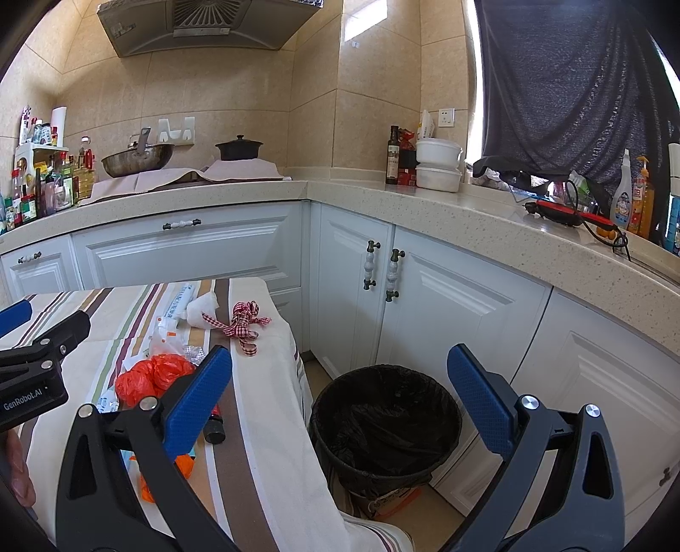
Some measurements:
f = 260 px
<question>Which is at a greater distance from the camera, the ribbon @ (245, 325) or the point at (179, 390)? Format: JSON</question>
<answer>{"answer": "ribbon @ (245, 325)"}</answer>
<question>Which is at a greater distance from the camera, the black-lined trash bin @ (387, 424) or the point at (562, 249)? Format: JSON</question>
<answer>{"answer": "black-lined trash bin @ (387, 424)"}</answer>
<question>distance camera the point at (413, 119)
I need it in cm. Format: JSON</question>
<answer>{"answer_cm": 101.8}</answer>
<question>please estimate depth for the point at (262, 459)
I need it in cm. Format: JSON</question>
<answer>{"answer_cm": 17.7}</answer>
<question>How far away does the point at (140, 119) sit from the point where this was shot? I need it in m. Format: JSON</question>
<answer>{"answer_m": 0.798}</answer>
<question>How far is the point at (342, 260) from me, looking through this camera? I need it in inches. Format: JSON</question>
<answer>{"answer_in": 29.4}</answer>
